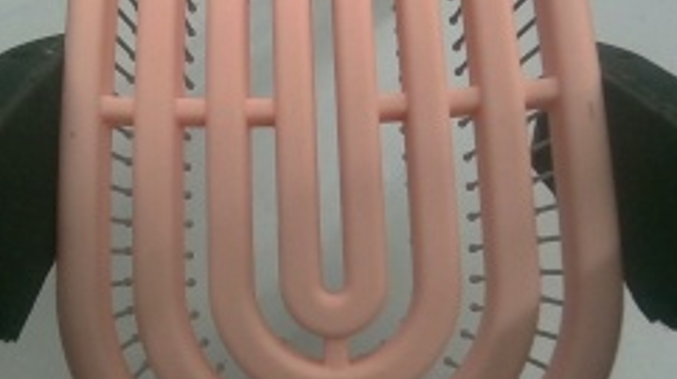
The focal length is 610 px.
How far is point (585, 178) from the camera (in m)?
0.076
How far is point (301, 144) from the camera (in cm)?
7.7
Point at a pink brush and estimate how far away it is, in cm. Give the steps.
Location: (259, 338)
Opposite edges: (66, 119), (602, 119)
Span in the image = 602 - 66 = 536 px
Physical span: about 6.7 cm
Depth = focal length * physical span / span in the image = 610 * 6.7 / 536 = 7.6 cm
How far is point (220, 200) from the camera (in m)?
0.076
